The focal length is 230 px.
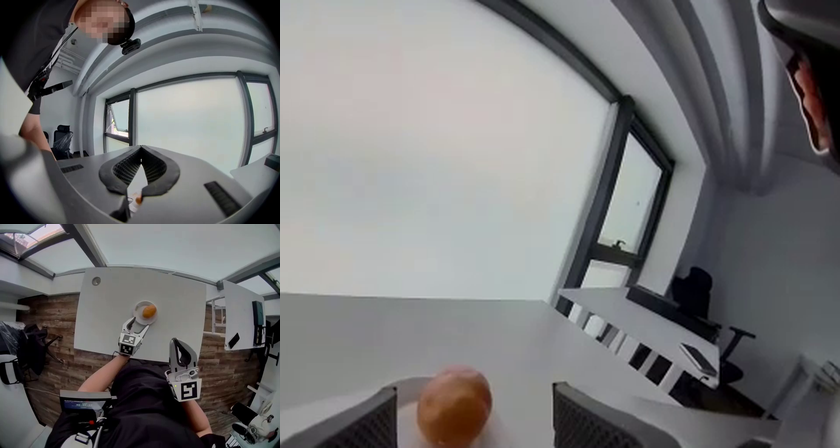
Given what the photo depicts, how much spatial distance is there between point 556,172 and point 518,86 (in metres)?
0.423

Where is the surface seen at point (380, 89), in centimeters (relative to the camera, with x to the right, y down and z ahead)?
(-47.1, -43.0, 52.1)

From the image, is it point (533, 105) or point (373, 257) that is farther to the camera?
point (533, 105)

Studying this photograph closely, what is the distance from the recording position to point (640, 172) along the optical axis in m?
1.703

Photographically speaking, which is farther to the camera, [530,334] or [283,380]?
[530,334]

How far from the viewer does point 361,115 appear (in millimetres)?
492

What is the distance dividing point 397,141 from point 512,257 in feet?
2.257

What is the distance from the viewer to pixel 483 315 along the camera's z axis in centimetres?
46.4

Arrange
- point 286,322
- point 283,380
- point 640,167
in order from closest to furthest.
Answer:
1. point 283,380
2. point 286,322
3. point 640,167

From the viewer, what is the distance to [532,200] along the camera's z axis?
1079 millimetres

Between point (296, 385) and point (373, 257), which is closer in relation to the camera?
point (296, 385)

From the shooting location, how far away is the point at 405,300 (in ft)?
1.272

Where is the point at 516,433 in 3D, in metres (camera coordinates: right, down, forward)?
(-0.032, 0.245, 0.207)

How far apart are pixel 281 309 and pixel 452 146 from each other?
69.1 cm

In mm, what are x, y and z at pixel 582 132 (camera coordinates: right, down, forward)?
(130, -466, 1240)

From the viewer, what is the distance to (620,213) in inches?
64.11

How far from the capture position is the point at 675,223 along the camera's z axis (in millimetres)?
1956

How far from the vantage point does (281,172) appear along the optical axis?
0.341 m

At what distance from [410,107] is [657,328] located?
1.135m

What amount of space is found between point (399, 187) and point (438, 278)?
15.07 inches

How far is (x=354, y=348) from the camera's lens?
0.207m

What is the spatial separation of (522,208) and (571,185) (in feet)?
1.080

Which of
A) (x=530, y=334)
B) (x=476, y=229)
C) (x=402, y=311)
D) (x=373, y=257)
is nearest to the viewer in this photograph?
(x=402, y=311)
